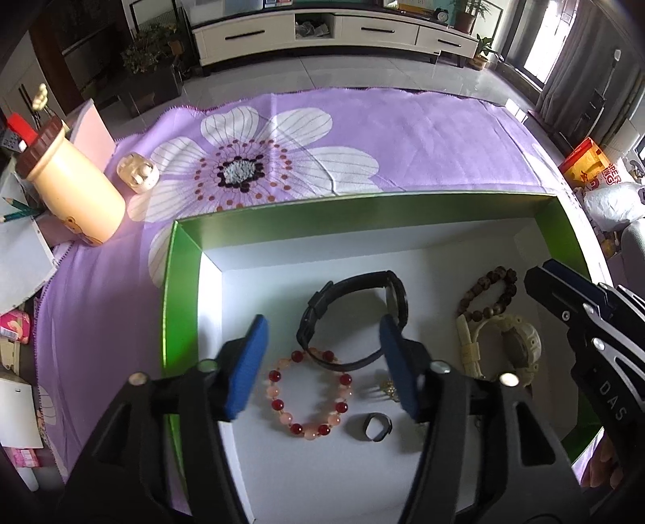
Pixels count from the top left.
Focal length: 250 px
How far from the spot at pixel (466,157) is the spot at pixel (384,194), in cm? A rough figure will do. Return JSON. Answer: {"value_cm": 21}
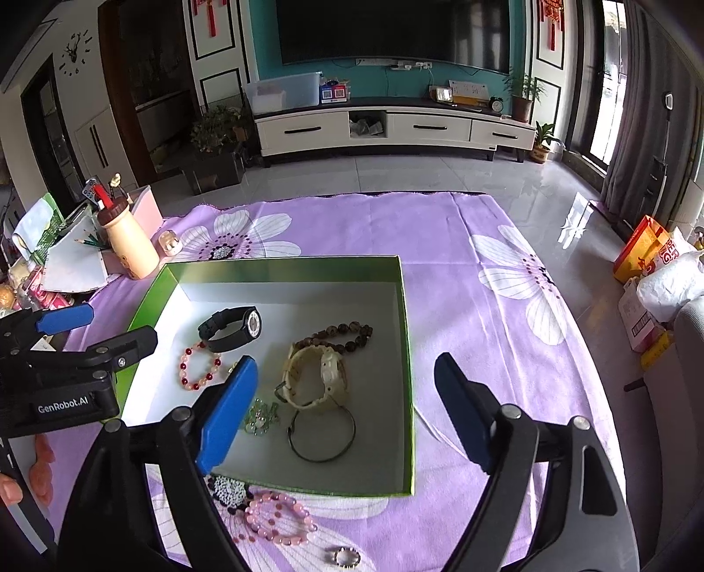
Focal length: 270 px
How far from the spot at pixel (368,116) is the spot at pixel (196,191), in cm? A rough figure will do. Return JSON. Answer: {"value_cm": 129}
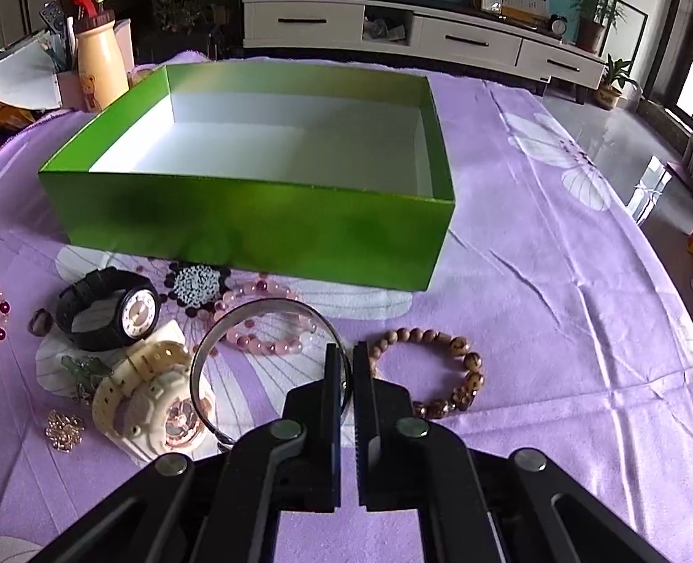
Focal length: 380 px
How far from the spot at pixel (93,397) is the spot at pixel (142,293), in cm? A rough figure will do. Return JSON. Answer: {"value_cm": 7}
